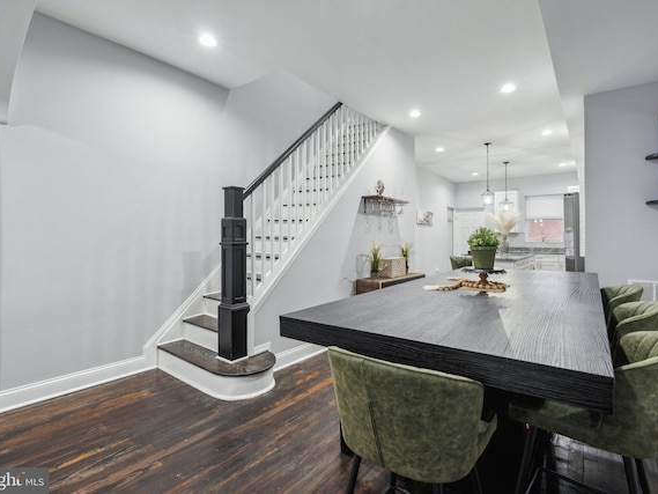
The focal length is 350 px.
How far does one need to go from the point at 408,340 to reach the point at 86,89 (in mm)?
3226

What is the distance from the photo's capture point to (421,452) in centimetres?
104

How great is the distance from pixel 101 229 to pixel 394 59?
2.95m

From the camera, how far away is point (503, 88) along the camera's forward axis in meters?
3.72

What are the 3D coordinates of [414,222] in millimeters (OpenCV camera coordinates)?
(1430, -405, 5840)

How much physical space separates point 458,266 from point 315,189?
7.76 feet

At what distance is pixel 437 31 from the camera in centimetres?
276

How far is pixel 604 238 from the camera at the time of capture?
3.34 m

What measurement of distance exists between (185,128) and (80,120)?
2.92ft

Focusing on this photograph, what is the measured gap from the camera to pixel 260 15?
259 cm

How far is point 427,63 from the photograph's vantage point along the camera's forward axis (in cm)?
326

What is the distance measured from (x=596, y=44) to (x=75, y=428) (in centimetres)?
444

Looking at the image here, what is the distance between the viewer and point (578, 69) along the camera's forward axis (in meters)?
2.94

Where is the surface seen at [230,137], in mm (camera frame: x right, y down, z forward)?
(-1088, -1221, 3959)

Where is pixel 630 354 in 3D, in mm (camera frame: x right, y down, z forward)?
(1217, 433, 1388)

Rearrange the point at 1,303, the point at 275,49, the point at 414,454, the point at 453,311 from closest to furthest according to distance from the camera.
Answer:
the point at 414,454
the point at 453,311
the point at 1,303
the point at 275,49

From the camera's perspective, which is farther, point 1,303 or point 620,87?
point 620,87

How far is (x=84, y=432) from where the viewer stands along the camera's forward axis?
222 cm

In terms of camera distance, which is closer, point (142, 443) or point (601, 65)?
point (142, 443)

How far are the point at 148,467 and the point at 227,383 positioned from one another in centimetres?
81

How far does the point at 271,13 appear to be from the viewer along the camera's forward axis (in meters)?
2.56

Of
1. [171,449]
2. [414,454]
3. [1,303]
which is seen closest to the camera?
[414,454]
